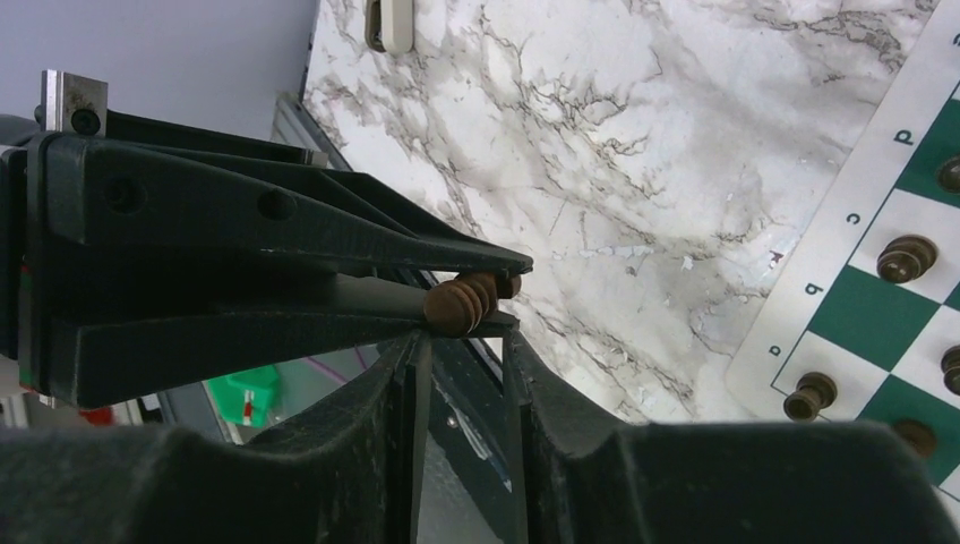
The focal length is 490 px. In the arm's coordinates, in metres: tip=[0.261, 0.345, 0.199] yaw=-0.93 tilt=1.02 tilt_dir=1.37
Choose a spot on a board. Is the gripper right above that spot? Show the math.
Board: at (851, 328)
Spot straight below the gripper: (718, 266)
Gap right in the image ≈ 0.063 m
Gap up in the image ≈ -0.022 m
Image right, in the arm's axes = (cos(yaw), sin(yaw)) = (cos(-0.93), sin(-0.93)) = (0.598, -0.802)
Image up, in the arm's axes = (-sin(yaw), cos(yaw)) = (0.802, 0.598)
Move = gap right × image right + gap up × image up = 0.063 × (0.598, -0.802) + (-0.022) × (0.802, 0.598) = (0.020, -0.064) m
Target = tip + move = (0.261, 0.345) + (0.020, -0.064) = (0.281, 0.281) m
Length of the move = √(0.020² + (-0.064)²) = 0.067 m
Lined up (within 0.02 m)? 0.067 ≥ 0.02, so no
